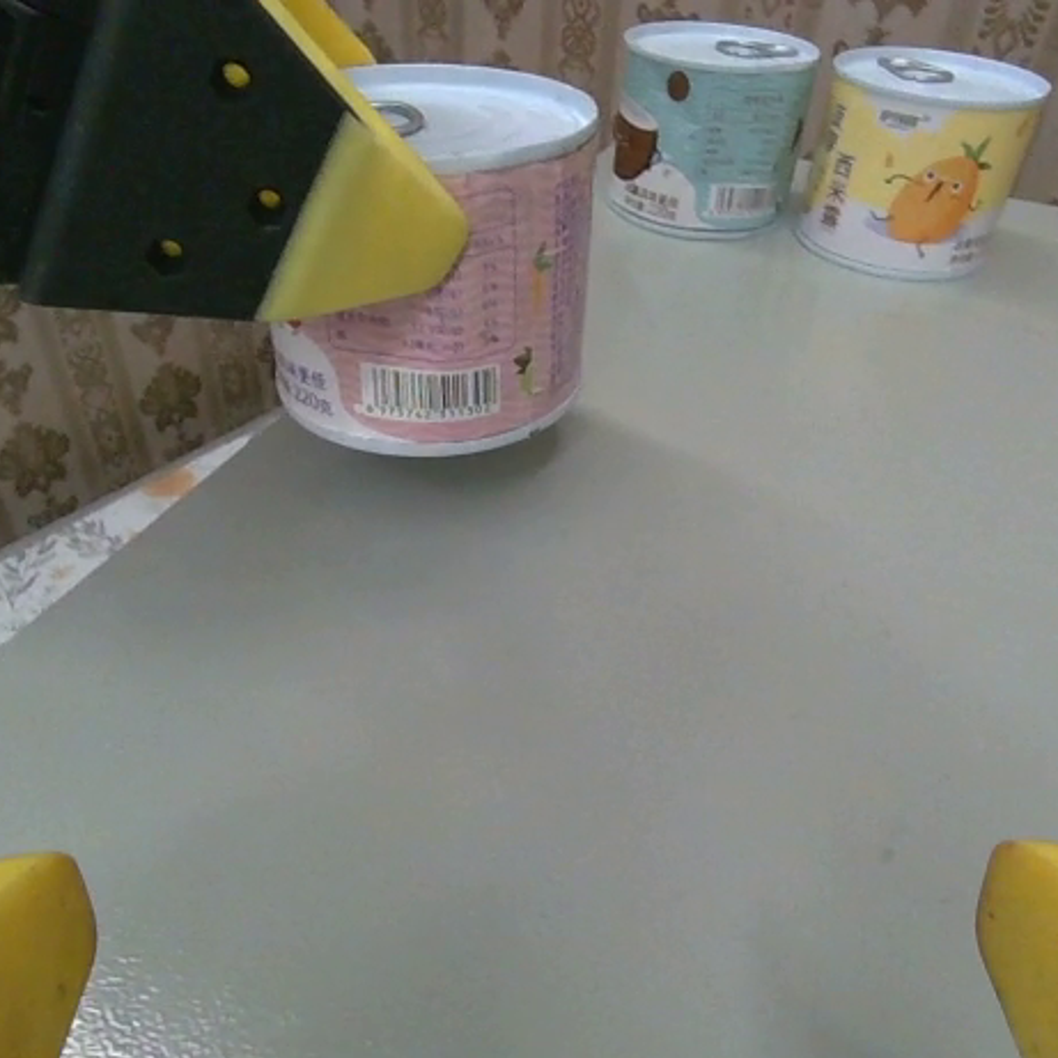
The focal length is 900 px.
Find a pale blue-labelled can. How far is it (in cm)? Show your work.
Pixel: (714, 92)
Edges: (614, 117), (798, 142)
Apparent size = √((798 - 614)² + (142 - 117)²) = 186 px
Actual size ≈ 7.2 cm
Distance = focal length × actual size / apparent size = 900 × 7.2 / 186 = 34.8 cm
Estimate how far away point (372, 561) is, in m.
0.202
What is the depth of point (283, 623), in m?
0.187
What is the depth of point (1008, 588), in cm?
20.5
